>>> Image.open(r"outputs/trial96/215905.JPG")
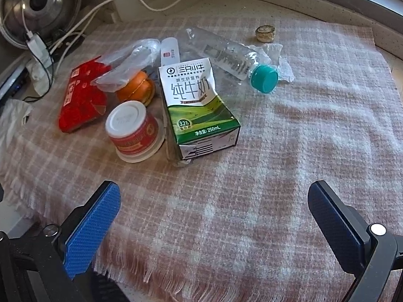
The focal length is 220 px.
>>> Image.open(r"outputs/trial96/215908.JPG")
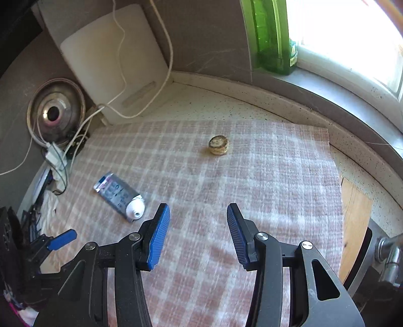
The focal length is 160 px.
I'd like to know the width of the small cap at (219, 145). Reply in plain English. Close to 3 cm.
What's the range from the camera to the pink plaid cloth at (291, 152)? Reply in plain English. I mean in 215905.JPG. Roughly 22 cm.
